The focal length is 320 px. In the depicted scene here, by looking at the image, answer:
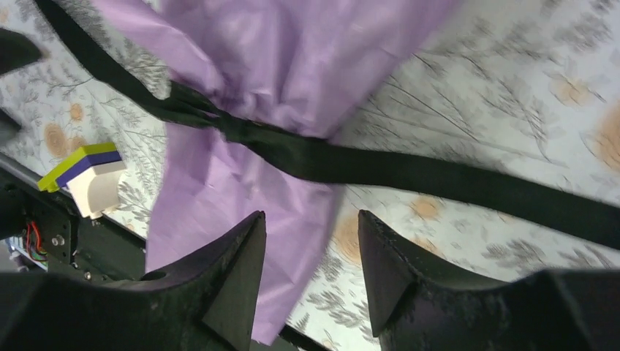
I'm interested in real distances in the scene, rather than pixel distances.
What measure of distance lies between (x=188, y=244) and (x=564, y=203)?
23.7cm

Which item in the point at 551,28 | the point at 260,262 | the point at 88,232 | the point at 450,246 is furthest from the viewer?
the point at 88,232

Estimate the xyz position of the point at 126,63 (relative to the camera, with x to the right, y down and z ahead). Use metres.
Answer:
(-0.170, -0.106, 0.286)

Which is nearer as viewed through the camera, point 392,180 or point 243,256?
point 243,256

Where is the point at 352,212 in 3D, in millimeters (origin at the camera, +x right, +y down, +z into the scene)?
(29, 25, 234)

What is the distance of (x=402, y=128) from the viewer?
207 millimetres

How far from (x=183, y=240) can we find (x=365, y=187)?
0.133m

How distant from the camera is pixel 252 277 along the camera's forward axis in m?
0.117

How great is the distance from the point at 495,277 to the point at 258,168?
17.2 cm

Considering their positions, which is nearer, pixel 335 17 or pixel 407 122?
pixel 335 17

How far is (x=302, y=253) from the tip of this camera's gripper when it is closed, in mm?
69

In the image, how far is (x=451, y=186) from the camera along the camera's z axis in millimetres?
198

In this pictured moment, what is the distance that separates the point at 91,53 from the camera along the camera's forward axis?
0.300m

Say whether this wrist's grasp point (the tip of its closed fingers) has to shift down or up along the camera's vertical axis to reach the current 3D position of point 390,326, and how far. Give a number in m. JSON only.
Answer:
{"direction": "down", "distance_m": 0.023}

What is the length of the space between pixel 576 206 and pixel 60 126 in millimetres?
466

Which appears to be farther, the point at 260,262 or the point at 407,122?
the point at 407,122

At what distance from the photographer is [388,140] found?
21.2 cm

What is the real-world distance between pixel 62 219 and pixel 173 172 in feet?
0.836

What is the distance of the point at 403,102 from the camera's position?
0.203 metres

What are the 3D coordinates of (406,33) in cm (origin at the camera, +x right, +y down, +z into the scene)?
(4.6, -7.2, 15.4)

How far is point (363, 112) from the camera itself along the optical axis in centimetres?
21.5

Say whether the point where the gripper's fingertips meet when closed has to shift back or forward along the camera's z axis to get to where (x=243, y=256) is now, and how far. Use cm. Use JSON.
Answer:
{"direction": "back", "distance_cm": 4.8}

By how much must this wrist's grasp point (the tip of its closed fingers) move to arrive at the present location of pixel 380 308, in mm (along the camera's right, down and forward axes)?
(22, 22, -50)

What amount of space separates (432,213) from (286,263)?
10.5 centimetres

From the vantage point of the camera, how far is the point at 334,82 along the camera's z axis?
0.164m

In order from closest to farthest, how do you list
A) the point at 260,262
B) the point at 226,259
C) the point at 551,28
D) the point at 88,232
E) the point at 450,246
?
the point at 226,259
the point at 260,262
the point at 551,28
the point at 450,246
the point at 88,232

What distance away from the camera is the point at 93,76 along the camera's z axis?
306mm
